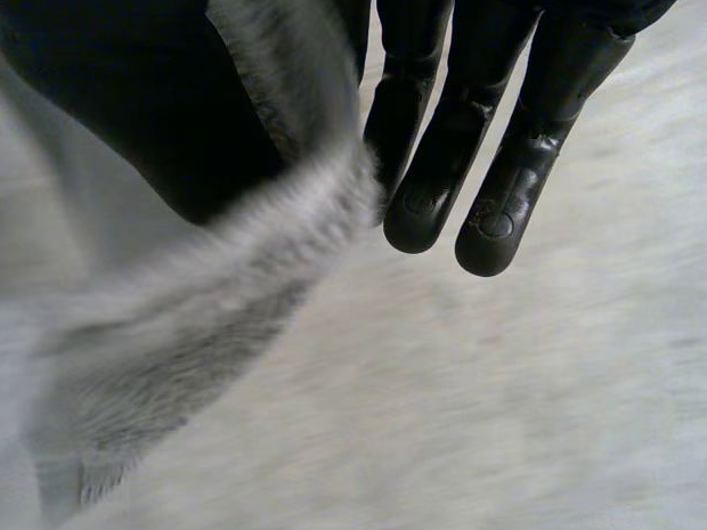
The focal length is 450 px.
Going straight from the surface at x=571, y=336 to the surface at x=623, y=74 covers 39.5 cm.
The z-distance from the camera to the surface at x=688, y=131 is 64.4 cm.
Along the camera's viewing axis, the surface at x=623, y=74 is 65.1 cm out.
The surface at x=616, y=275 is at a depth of 58.7 cm.
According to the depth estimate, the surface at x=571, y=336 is 56.2 cm from the camera.
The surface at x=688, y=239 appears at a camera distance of 61.2 cm.
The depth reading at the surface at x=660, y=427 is 55.7 cm.
